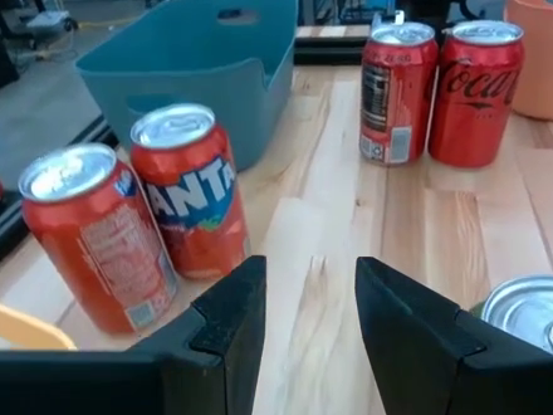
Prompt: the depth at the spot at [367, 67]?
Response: It's roughly 35.8 cm from the lens.

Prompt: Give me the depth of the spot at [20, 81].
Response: 346.4 cm.

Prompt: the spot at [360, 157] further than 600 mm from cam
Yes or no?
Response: No.

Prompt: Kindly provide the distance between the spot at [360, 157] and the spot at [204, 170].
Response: roughly 22.3 cm

